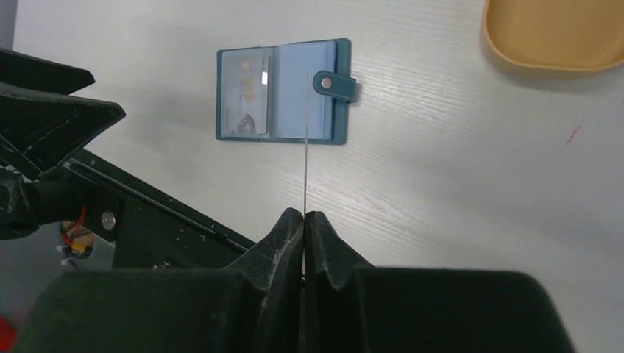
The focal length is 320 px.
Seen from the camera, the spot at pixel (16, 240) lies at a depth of 59.1 centimeters.
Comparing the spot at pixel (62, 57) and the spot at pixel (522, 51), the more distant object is the spot at pixel (62, 57).
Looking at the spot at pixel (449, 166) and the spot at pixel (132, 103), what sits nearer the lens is the spot at pixel (449, 166).
